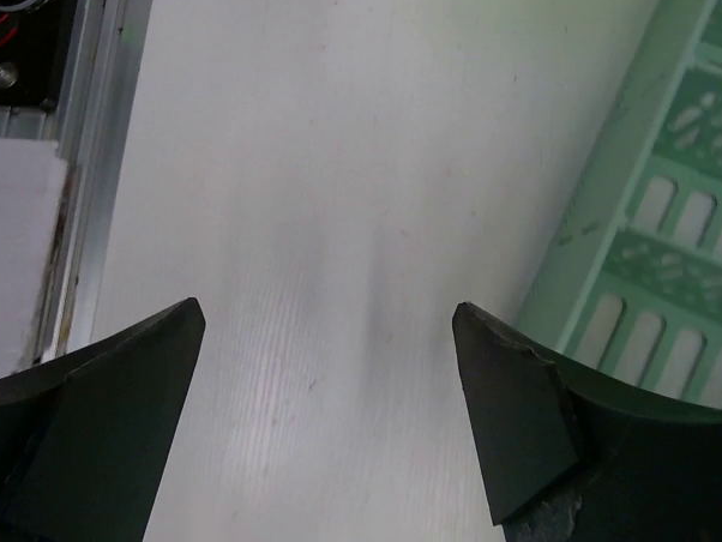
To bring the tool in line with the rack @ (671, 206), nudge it right.
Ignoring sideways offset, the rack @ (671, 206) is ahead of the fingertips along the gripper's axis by 12.3 centimeters.
